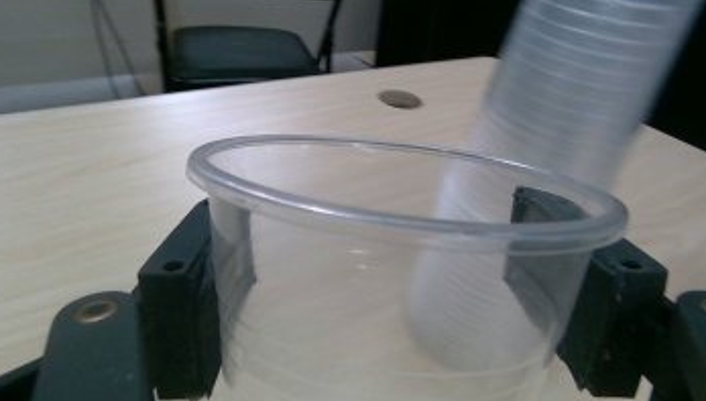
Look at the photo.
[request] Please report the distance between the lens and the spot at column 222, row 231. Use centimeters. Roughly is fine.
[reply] 7 cm
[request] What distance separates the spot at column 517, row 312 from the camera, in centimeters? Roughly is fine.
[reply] 6 cm
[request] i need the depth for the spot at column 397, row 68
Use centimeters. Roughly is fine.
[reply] 57 cm
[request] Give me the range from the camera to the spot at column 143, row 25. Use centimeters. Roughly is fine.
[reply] 128 cm
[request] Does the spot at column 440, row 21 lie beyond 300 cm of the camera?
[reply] no
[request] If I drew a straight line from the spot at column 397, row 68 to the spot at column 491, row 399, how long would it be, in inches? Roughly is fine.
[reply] 21 in
